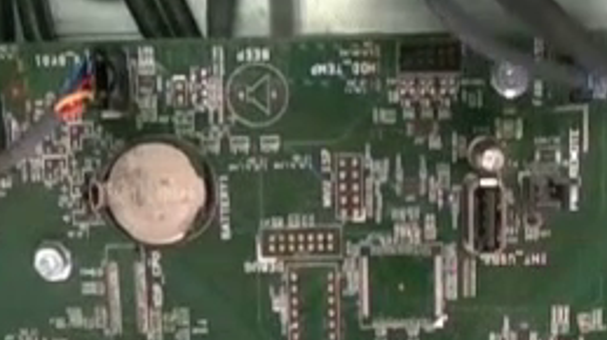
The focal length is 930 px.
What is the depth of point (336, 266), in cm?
19.2
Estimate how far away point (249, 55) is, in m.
0.185
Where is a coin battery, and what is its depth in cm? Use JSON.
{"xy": [155, 193], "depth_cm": 18.4}
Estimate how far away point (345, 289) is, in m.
0.193
